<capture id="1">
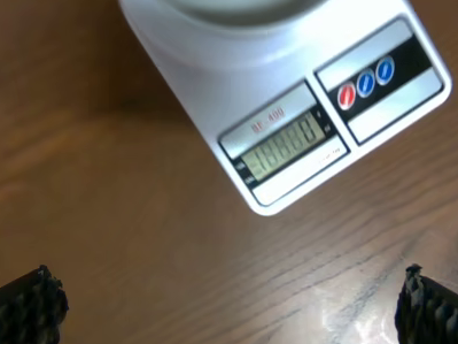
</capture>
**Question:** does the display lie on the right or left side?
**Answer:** Right.

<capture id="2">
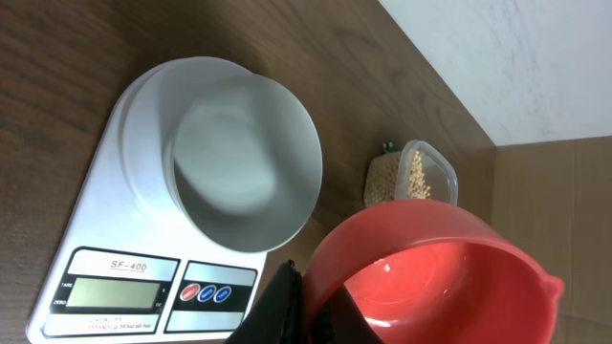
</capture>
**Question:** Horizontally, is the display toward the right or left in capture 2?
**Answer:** Left.

